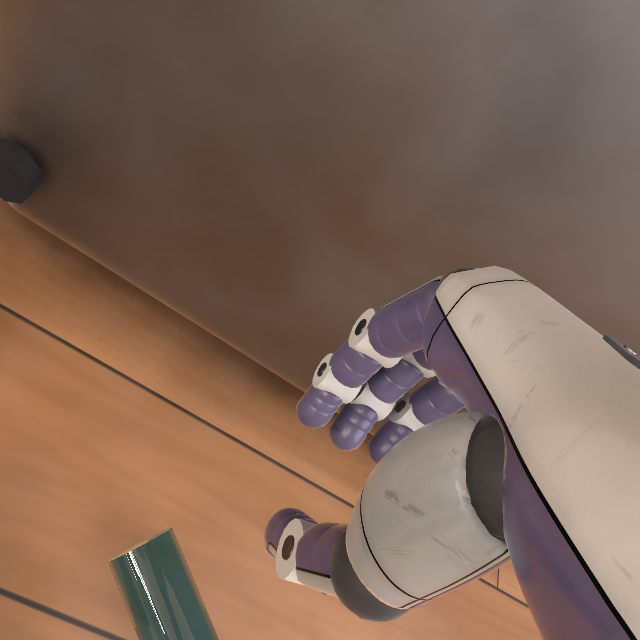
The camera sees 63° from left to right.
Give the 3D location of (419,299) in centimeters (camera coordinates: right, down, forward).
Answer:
(2.9, -0.6, 15.0)

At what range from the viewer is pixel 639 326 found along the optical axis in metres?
0.240

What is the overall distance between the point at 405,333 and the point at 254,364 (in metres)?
0.252

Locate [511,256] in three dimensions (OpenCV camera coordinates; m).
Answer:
(0.085, -0.028, 0.231)

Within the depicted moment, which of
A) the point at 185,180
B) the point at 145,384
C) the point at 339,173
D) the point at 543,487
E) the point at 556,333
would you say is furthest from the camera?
the point at 145,384

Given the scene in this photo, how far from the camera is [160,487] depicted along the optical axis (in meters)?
0.322

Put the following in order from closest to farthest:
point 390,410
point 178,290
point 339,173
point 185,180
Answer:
point 390,410
point 339,173
point 185,180
point 178,290

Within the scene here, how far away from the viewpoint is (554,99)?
0.178 meters

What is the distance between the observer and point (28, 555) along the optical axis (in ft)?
0.890

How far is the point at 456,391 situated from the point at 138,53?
18.5 centimetres

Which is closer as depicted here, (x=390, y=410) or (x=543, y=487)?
(x=543, y=487)

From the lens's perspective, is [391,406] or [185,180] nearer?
[391,406]

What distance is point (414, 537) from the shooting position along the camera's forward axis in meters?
0.099

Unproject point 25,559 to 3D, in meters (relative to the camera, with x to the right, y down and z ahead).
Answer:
(-0.152, 0.124, 0.270)

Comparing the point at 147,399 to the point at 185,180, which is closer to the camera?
the point at 185,180

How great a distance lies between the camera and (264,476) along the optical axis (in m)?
0.363

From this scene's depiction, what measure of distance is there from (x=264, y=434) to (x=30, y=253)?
0.197m

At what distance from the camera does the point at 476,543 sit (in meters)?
0.093

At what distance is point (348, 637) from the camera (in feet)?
1.141

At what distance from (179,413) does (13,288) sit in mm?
129

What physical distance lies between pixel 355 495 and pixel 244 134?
281mm

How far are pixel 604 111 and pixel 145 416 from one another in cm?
29.3

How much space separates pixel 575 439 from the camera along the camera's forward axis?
78 mm
